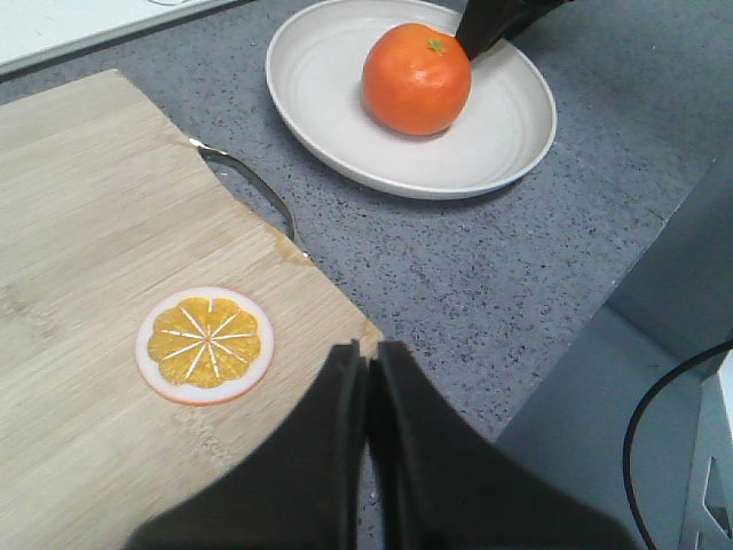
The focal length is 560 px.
Q: how far away is the spot at (x=711, y=165) from the camera in this shot
A: About 433 mm.
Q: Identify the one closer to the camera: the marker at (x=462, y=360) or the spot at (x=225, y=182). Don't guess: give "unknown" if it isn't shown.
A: unknown
Q: Locate a plate and estimate the distance from the camera (millimeters). Don't guess: give "unknown" if it isn't shown.
A: (x=504, y=143), 399 mm
